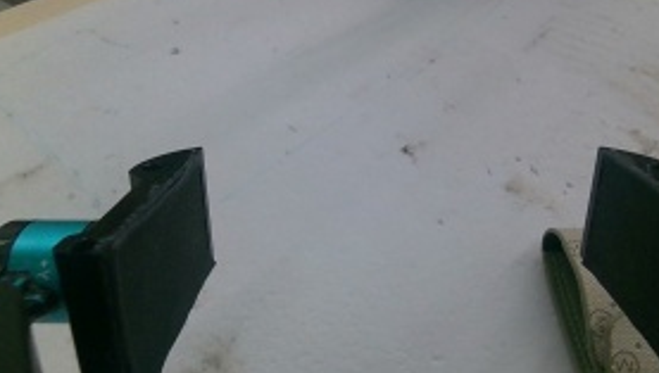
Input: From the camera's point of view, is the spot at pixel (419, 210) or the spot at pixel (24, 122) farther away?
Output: the spot at pixel (24, 122)
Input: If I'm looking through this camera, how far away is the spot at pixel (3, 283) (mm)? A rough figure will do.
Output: 70 millimeters
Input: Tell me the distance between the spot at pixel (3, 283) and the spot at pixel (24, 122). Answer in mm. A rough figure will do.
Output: 232 millimeters
